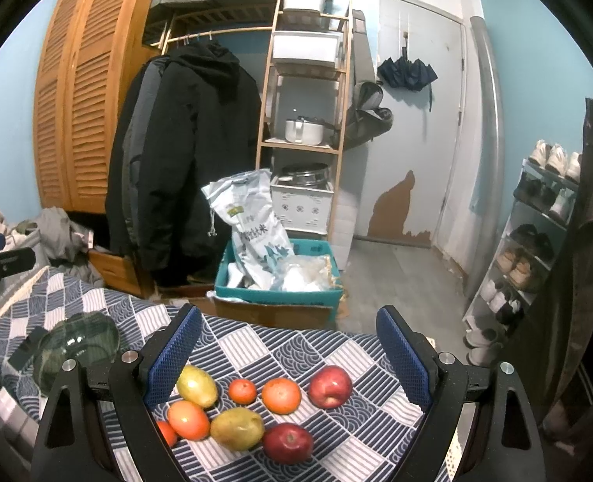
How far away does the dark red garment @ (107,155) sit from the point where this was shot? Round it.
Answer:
not in frame
In terms of distance from the camera, does the spot at (300,406) exceed the spot at (101,160)?
Answer:
no
Which lies at the greater depth: the spot at (265,310) or the spot at (482,209)?
Answer:
the spot at (482,209)
Locate a small tangerine and estimate the distance from the camera (centimeters).
Answer:
(242,391), 31 cm
